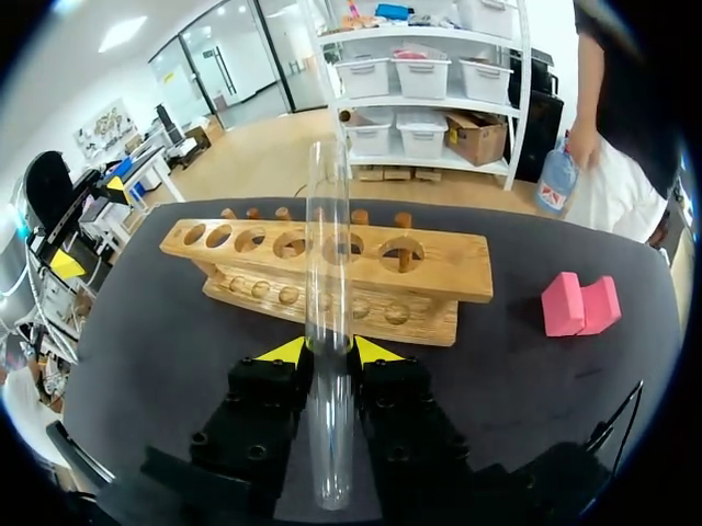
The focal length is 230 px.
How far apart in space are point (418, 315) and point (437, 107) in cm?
153.9

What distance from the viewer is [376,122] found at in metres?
1.266

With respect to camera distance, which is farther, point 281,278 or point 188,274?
point 188,274

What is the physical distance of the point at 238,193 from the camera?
1873 mm

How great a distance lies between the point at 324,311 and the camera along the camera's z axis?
0.095 metres

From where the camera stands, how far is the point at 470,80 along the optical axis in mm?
796

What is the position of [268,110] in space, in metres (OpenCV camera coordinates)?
(-1.156, -2.446, 3.231)

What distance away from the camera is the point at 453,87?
0.998 m

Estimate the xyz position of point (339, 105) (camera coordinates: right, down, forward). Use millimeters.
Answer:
(15, -860, 1135)

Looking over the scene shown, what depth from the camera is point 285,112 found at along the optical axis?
9.879 feet

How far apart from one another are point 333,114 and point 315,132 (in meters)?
1.244

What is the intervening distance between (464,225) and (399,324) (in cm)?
13.3

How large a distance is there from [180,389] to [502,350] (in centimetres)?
29.0

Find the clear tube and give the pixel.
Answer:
(328, 219)

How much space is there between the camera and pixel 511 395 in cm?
11.1

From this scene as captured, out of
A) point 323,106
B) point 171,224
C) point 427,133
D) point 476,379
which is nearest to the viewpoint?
point 476,379

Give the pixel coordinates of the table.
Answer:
(144, 362)

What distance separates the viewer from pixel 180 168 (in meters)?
2.858

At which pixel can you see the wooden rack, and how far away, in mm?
(438, 274), 95 mm

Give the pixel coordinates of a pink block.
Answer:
[578, 304]

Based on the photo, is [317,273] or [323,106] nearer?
[317,273]
